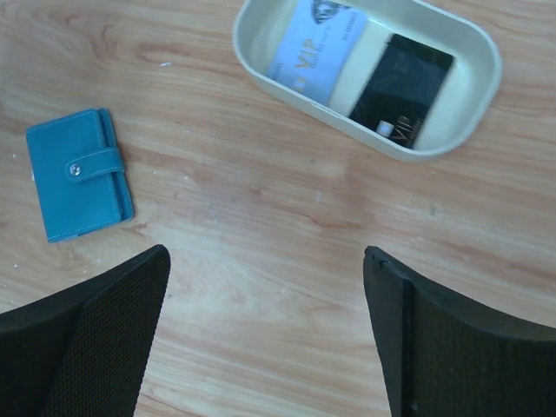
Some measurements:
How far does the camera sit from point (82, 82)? It's roughly 13.6in from the lens.
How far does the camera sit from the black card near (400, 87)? It's roughly 11.6in from the lens.
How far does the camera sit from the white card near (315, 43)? It's roughly 12.0in from the lens.
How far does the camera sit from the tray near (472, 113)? It's roughly 10.6in from the lens.
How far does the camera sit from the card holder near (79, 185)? It's roughly 12.6in from the lens.
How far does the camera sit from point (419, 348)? It's roughly 3.5in from the lens.
